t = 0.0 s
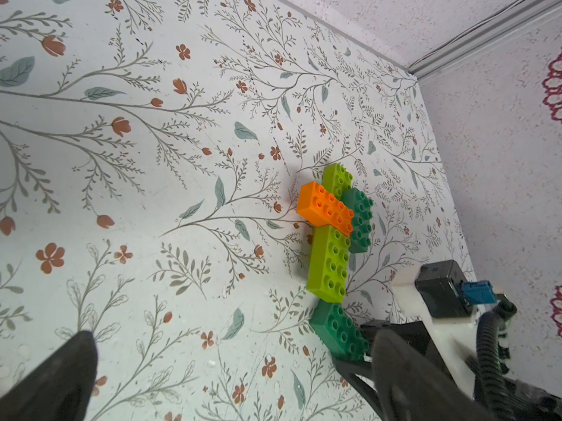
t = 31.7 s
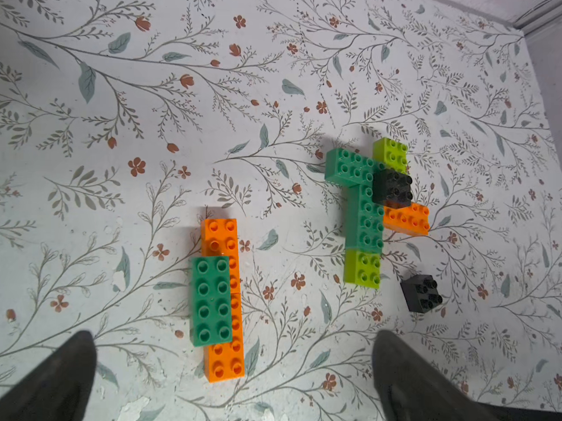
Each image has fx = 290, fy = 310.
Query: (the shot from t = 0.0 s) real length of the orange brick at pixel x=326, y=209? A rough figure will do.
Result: It's 7 cm long.
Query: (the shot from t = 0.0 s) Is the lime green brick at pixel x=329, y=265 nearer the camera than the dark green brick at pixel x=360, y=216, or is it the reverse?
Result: The nearer one is the lime green brick.
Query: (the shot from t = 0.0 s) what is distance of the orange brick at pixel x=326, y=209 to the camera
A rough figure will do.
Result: 30 cm from the camera.
